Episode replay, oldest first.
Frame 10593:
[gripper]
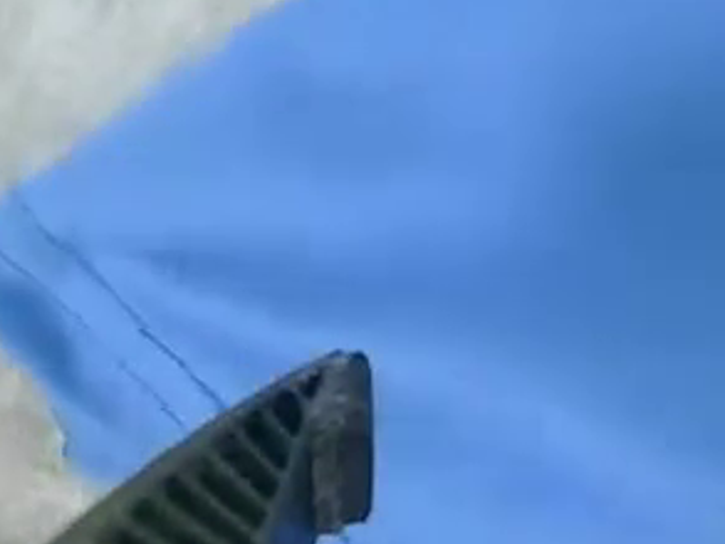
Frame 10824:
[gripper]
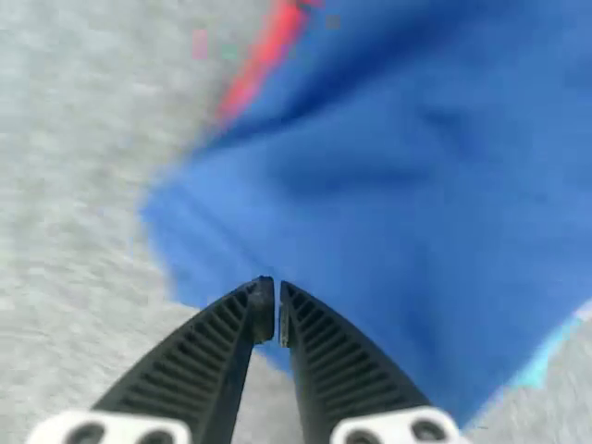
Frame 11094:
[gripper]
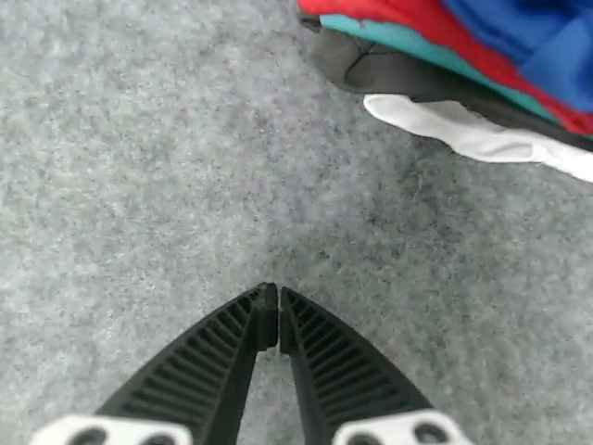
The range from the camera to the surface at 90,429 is 71 mm.
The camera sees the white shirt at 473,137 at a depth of 136 mm.
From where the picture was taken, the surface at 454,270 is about 135 mm away.
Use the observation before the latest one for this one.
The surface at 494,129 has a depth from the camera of 212 mm.
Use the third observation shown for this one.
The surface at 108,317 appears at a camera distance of 135 mm.
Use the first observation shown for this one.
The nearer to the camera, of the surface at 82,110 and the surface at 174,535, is the surface at 174,535.
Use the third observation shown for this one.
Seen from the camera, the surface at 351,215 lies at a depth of 137 mm.
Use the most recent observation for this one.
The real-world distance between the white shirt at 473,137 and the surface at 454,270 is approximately 43 mm.
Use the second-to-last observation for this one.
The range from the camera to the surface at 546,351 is 246 mm.
